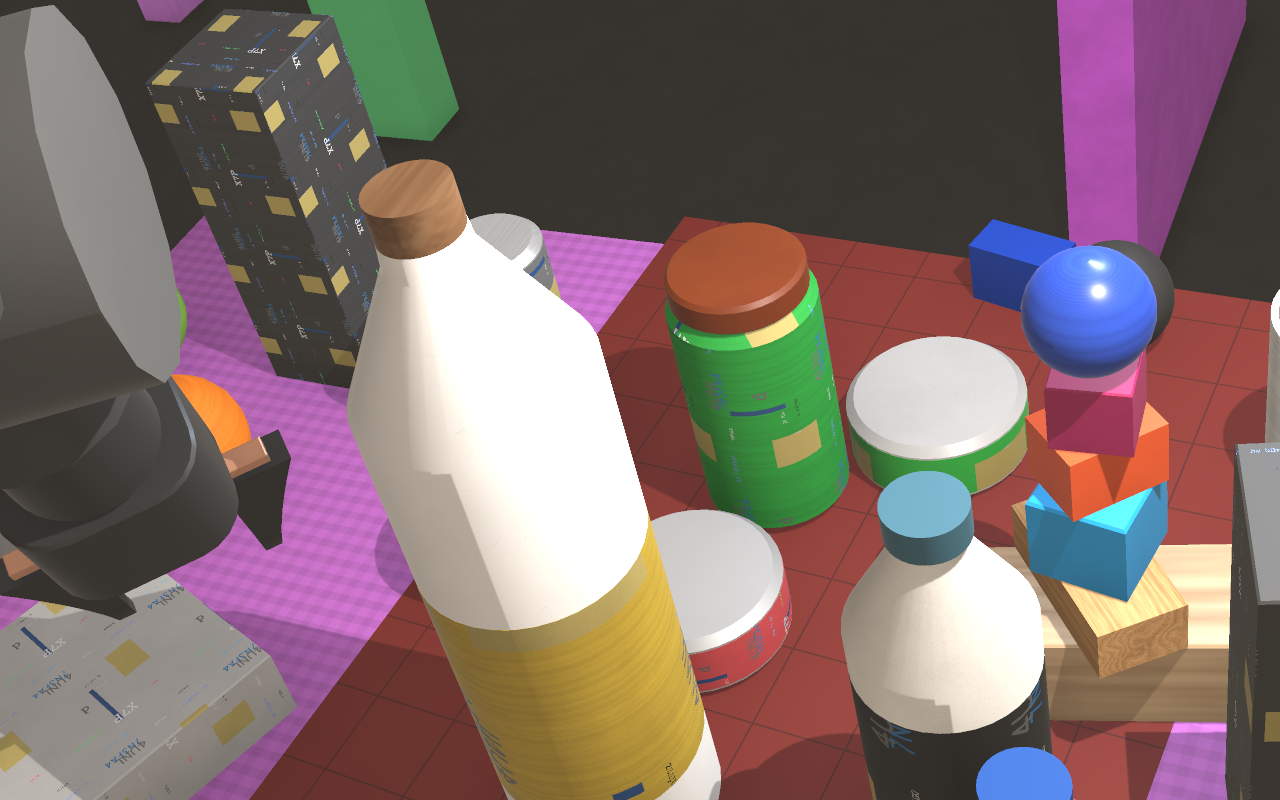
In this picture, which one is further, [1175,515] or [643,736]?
[1175,515]

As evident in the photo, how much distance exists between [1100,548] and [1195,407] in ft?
0.694

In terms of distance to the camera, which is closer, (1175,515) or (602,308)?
(1175,515)

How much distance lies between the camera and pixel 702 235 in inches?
30.80

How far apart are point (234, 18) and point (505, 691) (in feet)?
1.429

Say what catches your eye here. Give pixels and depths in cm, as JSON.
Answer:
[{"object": "ball", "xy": [1088, 312], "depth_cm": 58.4}, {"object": "cube", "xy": [1096, 411], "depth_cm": 61.4}]

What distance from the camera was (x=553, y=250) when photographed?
3.394ft

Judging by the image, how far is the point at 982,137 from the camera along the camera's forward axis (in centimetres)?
242.4

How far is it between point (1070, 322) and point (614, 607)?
7.25 inches

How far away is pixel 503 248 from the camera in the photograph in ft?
2.661

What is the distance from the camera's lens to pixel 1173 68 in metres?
2.063

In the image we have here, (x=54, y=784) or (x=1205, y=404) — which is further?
(x=1205, y=404)

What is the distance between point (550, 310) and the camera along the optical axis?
56.8 centimetres

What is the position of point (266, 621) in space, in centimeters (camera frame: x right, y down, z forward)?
(-18.2, 10.8, 85.4)

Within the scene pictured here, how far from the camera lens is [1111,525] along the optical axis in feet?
2.103

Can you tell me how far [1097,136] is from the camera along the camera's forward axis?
1.942m

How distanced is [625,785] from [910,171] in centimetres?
183.1

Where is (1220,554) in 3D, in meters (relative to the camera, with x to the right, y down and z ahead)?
(0.233, 0.062, 0.703)
